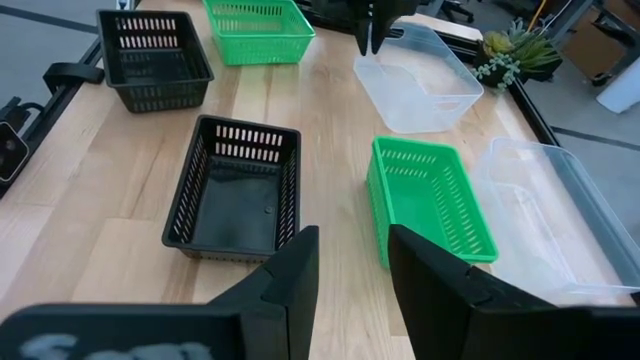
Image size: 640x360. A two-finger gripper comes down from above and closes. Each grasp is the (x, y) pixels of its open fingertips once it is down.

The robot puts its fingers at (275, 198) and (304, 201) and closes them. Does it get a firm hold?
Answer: Yes

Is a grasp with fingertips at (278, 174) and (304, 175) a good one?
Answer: Yes

